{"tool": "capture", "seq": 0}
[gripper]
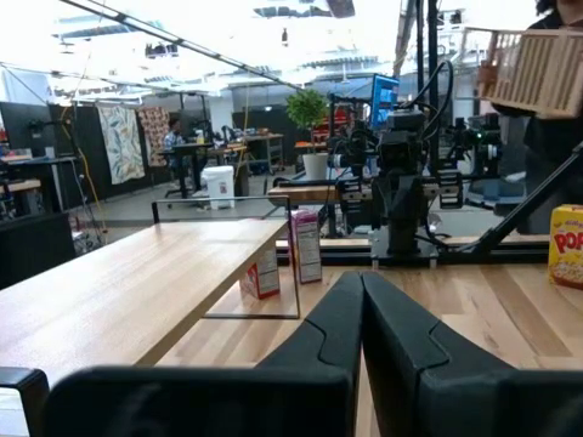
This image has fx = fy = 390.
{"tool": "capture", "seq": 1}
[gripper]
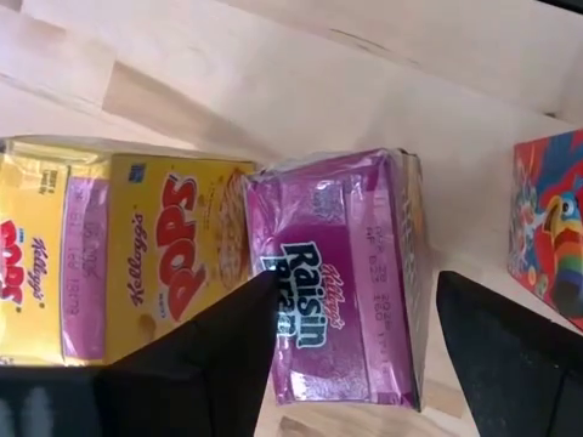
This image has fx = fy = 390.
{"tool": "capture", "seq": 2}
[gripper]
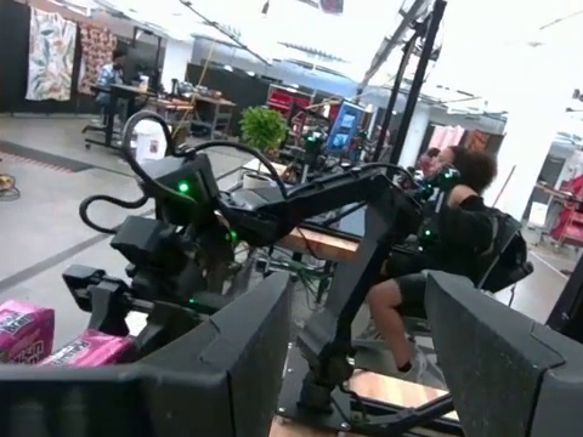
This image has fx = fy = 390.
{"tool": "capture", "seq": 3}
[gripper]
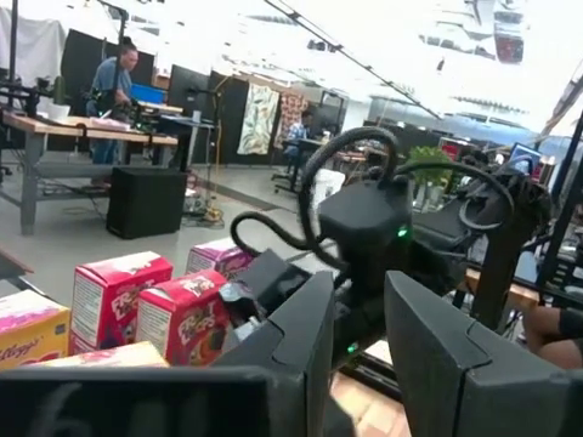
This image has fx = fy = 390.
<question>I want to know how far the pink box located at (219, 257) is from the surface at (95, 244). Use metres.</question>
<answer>3.04 metres</answer>
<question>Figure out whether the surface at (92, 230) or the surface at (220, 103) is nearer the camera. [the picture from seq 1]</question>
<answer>The surface at (92, 230)</answer>
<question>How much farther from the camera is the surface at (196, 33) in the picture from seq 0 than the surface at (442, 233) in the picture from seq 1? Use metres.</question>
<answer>4.85 metres</answer>
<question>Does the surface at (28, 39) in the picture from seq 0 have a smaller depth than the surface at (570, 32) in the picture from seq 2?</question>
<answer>No</answer>
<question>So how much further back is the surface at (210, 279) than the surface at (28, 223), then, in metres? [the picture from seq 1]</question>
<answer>0.07 metres</answer>
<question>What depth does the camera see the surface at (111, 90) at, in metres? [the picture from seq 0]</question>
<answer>5.17 metres</answer>
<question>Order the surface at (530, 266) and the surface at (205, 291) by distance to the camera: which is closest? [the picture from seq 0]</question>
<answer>The surface at (205, 291)</answer>
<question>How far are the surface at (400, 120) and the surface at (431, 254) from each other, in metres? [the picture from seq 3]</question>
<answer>5.22 metres</answer>
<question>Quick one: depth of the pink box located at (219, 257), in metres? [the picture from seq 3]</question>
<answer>0.44 metres</answer>
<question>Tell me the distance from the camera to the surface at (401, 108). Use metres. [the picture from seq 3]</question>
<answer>5.14 metres</answer>
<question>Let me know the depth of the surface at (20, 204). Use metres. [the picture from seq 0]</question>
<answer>3.60 metres</answer>
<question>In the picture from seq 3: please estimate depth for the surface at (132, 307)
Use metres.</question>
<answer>0.37 metres</answer>
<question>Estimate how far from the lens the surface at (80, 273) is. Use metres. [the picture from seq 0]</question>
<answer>0.39 metres</answer>
